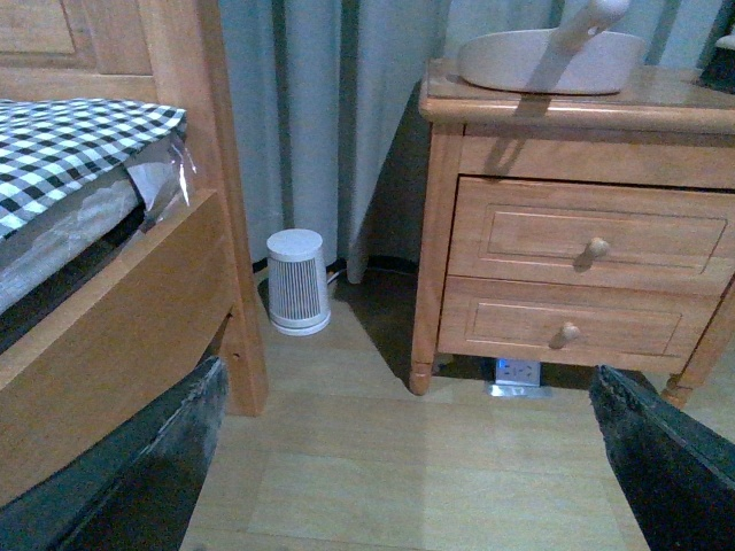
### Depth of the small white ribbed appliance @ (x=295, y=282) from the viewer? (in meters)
0.917 m.

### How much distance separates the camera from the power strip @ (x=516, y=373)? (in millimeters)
815 mm.

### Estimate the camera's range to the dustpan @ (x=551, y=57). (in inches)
20.4 in.

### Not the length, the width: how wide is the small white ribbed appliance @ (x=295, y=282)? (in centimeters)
12.2 cm.

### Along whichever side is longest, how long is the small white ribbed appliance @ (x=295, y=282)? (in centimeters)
22.7 cm.

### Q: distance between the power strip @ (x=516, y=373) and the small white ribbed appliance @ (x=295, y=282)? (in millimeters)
450 mm.

